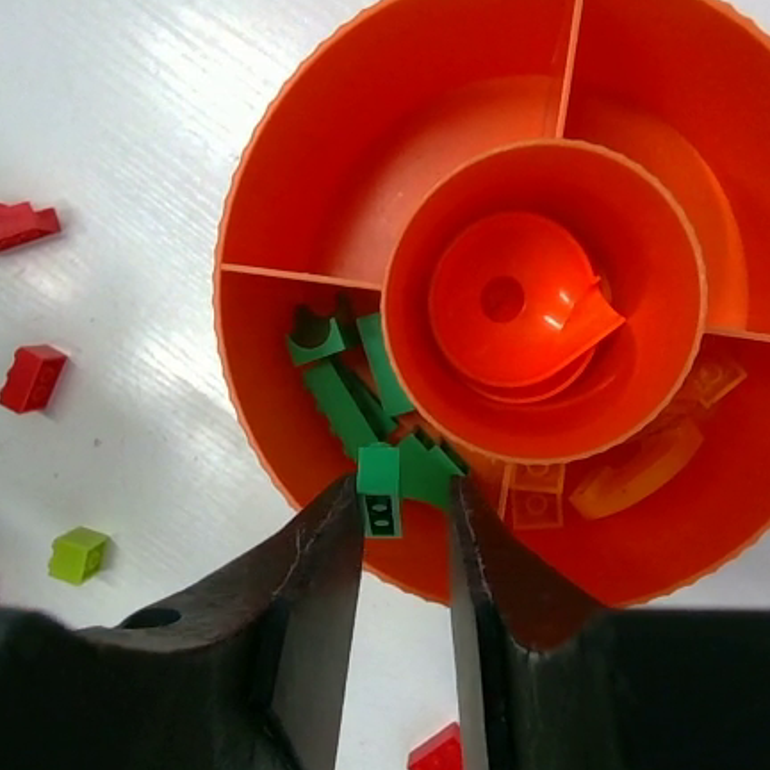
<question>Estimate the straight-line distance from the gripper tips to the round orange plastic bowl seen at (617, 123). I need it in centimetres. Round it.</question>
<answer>14 centimetres</answer>
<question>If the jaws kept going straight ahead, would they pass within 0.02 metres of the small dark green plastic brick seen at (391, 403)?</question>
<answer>no</answer>
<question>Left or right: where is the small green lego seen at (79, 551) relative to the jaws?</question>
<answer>left</answer>
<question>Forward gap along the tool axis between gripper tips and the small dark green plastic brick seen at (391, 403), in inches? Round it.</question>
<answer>2 inches</answer>
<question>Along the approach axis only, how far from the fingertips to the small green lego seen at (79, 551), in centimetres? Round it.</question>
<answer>4 centimetres</answer>
